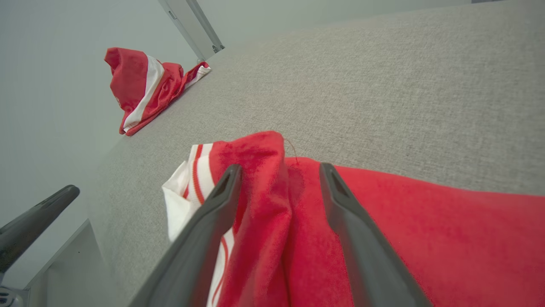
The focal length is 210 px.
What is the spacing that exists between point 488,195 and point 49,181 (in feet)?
3.804

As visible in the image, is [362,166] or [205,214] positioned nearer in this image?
[205,214]

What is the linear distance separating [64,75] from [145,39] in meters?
0.318

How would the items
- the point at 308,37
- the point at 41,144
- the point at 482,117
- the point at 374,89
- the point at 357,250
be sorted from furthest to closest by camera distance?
the point at 41,144 > the point at 308,37 > the point at 374,89 > the point at 482,117 > the point at 357,250

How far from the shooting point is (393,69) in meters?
0.189

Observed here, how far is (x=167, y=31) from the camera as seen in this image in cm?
89.5

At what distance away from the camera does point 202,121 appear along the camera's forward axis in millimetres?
293

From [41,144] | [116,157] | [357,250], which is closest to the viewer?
[357,250]

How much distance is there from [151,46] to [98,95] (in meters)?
0.287

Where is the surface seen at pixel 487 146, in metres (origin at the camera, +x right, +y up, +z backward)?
(0.123, 0.003, -0.115)

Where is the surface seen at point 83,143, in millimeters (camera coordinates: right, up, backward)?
(-740, 33, -800)

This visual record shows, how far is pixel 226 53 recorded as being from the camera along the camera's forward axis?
47.8cm

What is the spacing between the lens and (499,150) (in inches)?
4.37

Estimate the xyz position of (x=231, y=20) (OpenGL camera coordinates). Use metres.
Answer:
(-0.173, 0.561, -0.883)

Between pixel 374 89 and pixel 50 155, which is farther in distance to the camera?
pixel 50 155

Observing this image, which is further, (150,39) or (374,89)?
(150,39)

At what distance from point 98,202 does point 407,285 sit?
16.17 inches

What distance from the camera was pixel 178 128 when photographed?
319mm

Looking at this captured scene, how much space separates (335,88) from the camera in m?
0.208

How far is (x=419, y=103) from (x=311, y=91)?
10.0cm

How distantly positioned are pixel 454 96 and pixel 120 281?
33.8cm

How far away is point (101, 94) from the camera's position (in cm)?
80.3

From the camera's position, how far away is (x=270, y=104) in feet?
0.791
